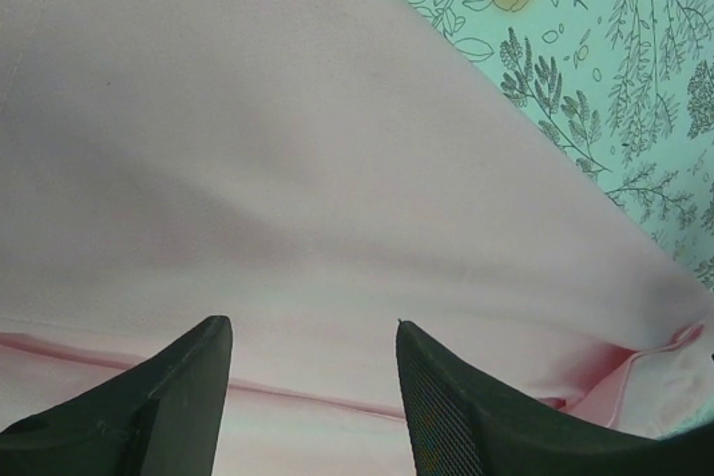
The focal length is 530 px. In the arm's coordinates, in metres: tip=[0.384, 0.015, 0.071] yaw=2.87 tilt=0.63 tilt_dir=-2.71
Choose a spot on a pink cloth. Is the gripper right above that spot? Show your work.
Pink cloth: pixel (159, 137)
Where the gripper would land: (239, 257)
Error right in the image ≈ -0.023 m
Error up in the image ≈ 0.046 m
Image right, in the arm's axes = (cos(yaw), sin(yaw)) = (cos(2.87), sin(2.87)) = (-0.963, 0.268)
Image up, in the arm's axes = (-sin(yaw), cos(yaw)) = (-0.268, -0.963)
Move = error right * image right + error up * image up = -0.023 * (-0.963, 0.268) + 0.046 * (-0.268, -0.963) = (0.010, -0.050) m
Target = tip + move = (0.384, 0.015) + (0.010, -0.050) = (0.394, -0.035) m
Length of the move = sqrt(0.010^2 + (-0.050)^2) = 0.051 m
Lined up (within 0.02 m)? 0.051 >= 0.02, so no
